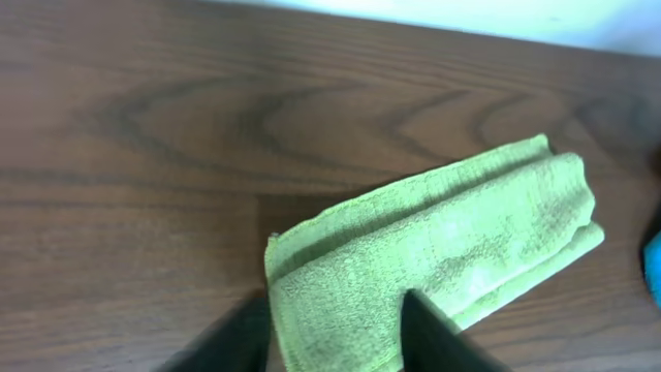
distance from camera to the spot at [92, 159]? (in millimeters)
about 207 millimeters

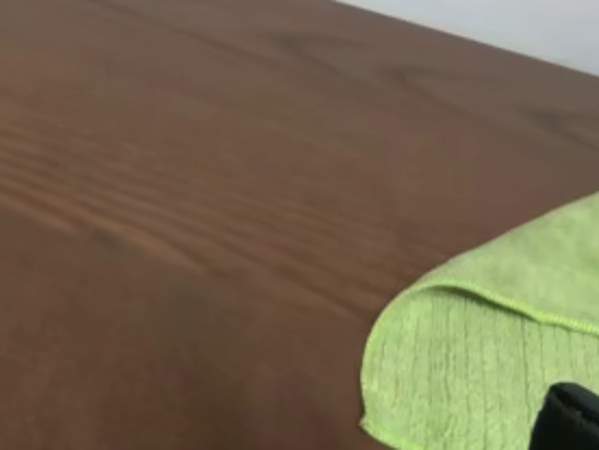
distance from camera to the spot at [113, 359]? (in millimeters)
about 280 millimeters

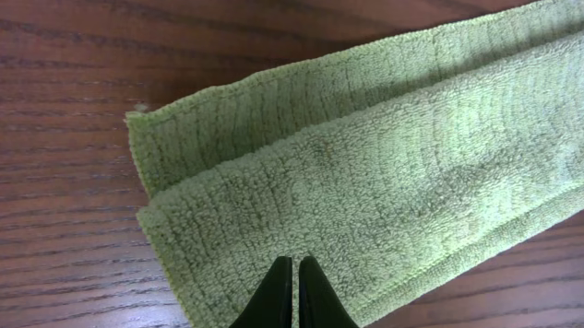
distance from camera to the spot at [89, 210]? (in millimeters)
about 120 millimeters

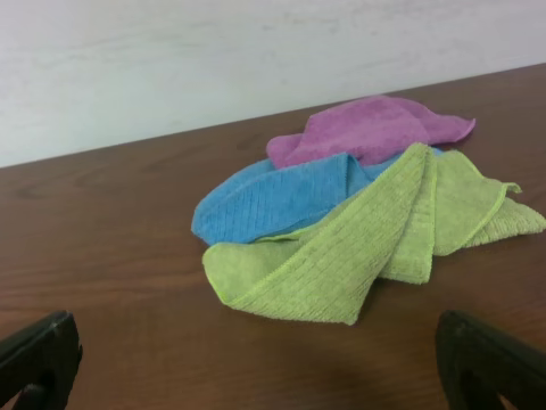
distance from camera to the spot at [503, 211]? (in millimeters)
about 316 millimeters

